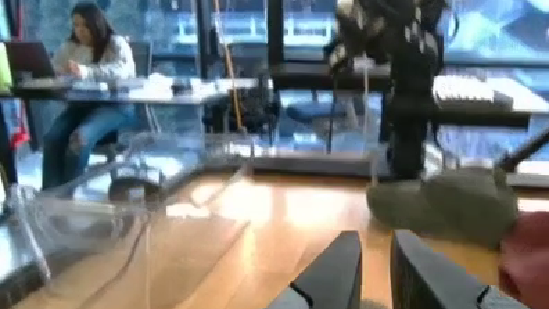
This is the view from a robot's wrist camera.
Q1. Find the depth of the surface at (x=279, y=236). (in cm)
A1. 56.6

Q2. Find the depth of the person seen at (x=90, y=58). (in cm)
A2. 304.2

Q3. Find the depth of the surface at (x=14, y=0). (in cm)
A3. 384.7

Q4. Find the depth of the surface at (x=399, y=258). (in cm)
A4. 8.8

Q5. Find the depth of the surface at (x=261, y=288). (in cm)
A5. 45.4

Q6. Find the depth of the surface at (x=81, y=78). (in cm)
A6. 260.8

